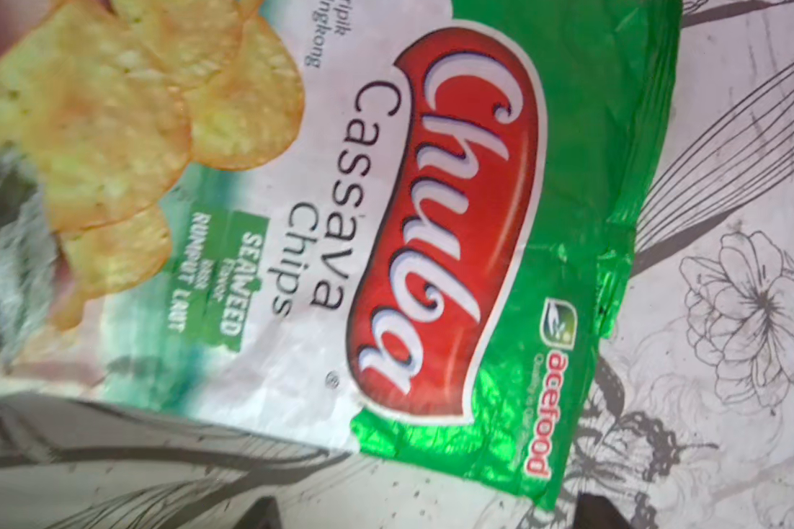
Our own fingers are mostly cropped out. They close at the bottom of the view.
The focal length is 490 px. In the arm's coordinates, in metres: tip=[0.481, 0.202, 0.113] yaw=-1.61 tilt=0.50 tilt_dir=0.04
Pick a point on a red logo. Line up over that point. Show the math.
Red logo: at (457, 224)
Spot straight below the gripper: (446, 411)
Offset right in the image ≈ 0.004 m
Offset up in the image ≈ 0.061 m
Image right, in the arm's axes = (cos(yaw), sin(yaw)) = (cos(-1.61), sin(-1.61)) = (-0.039, -0.999)
Image up, in the arm's axes = (-sin(yaw), cos(yaw)) = (0.999, -0.039)
Move = offset right × image right + offset up × image up = 0.004 × (-0.039, -0.999) + 0.061 × (0.999, -0.039) = (0.061, -0.006) m
Target = tip + move = (0.481, 0.202) + (0.061, -0.006) = (0.542, 0.196) m
Length of the move = √(0.061² + (-0.006)²) = 0.061 m
Lined up already (within 0.02 m)? 0.061 ≥ 0.02, so no
